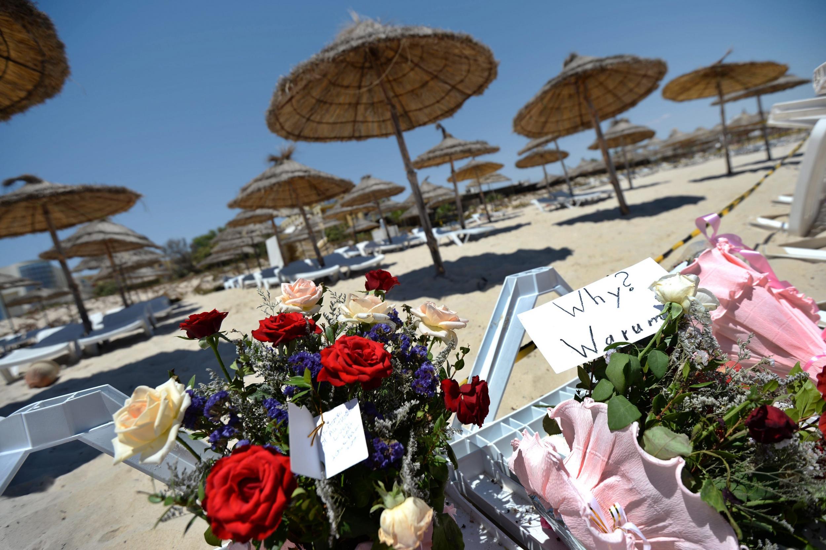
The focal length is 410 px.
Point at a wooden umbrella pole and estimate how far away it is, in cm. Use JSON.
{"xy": [409, 170], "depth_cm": 379.8}
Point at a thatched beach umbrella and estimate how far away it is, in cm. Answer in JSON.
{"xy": [381, 91], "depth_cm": 388.6}
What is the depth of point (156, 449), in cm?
76.4
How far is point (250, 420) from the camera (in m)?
0.858
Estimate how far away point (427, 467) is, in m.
0.858
